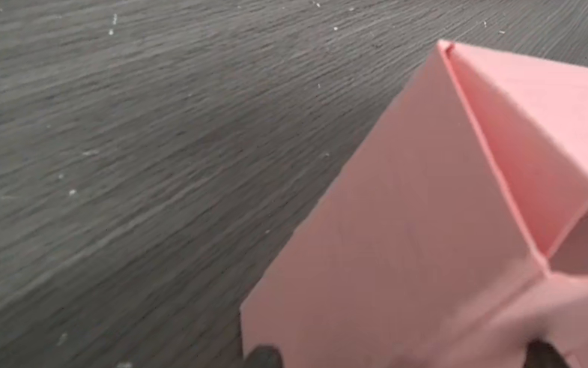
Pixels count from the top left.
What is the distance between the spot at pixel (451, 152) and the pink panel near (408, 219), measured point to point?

16 millimeters

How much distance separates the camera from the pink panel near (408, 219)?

95 millimeters

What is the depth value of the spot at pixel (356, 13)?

251 millimeters

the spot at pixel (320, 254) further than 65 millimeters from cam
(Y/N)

Y

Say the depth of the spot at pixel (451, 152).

86 millimeters

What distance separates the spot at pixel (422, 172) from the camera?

92 millimeters

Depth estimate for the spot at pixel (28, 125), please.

154 millimeters

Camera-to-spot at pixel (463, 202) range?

83 millimeters

